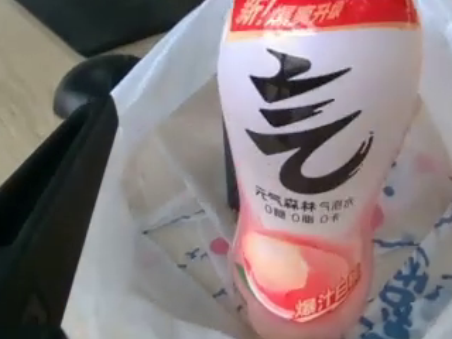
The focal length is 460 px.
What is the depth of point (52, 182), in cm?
8.5
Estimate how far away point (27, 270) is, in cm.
7.1
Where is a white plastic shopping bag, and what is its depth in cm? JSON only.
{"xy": [156, 302], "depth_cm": 22.6}
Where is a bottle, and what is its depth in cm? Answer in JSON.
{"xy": [318, 65], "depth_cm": 12.2}
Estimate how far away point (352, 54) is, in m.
0.122
